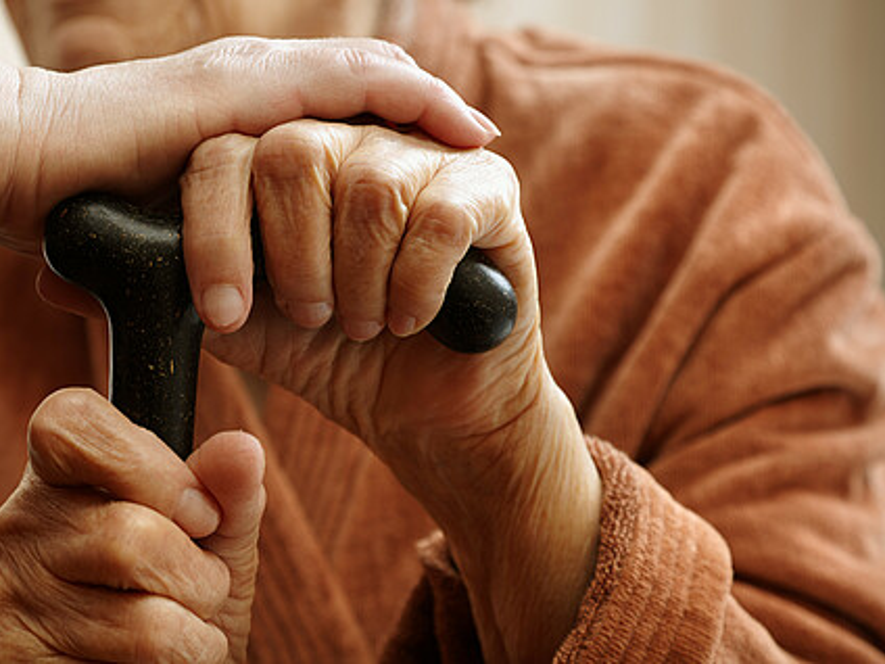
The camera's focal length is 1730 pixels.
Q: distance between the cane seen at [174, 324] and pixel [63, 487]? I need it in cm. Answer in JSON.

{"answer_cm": 5.4}

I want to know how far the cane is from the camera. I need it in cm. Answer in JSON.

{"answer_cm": 44.5}

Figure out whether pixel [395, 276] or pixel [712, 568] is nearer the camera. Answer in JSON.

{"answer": "pixel [395, 276]"}

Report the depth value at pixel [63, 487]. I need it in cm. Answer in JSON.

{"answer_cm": 45.6}

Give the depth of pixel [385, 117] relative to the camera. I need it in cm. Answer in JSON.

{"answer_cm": 47.3}

